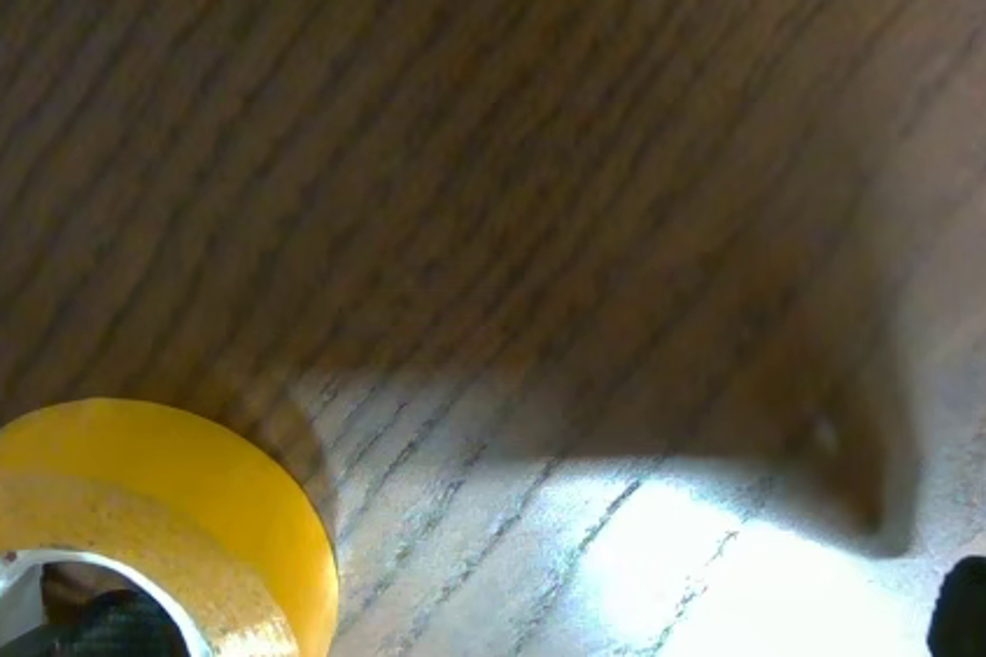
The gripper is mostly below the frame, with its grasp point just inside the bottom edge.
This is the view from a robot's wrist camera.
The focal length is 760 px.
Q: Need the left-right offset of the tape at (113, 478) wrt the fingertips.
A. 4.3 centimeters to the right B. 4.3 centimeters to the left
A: B
